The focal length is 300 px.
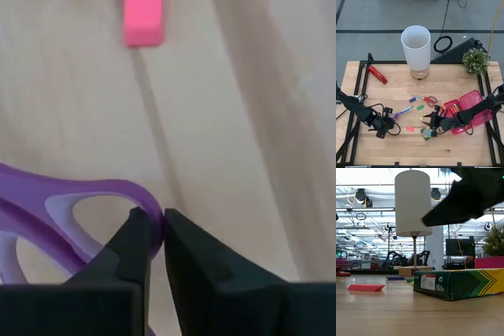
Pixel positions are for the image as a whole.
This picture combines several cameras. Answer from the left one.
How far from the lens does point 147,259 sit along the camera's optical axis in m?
0.072

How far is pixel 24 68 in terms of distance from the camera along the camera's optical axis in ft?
0.521

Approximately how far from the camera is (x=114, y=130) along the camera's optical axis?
15.4cm

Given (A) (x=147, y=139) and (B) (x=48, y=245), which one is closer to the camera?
(B) (x=48, y=245)

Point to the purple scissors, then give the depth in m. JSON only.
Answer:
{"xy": [30, 201], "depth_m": 0.106}

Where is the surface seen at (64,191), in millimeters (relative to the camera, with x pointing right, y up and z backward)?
(-37, -8, -102)

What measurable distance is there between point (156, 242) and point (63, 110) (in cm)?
9.5

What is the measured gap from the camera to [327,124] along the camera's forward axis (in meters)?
0.150

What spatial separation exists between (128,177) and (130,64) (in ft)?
0.195

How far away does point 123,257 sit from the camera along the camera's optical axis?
0.069 m

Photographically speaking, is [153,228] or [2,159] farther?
[2,159]

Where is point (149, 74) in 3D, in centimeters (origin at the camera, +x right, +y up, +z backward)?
(-1.0, 4.8, -15.5)

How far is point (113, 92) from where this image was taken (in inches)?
6.12

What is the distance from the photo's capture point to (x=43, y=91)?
157 millimetres

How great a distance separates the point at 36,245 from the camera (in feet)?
0.351

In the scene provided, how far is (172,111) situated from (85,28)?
6.7 cm

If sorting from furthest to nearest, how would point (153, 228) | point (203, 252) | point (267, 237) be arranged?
point (267, 237), point (153, 228), point (203, 252)
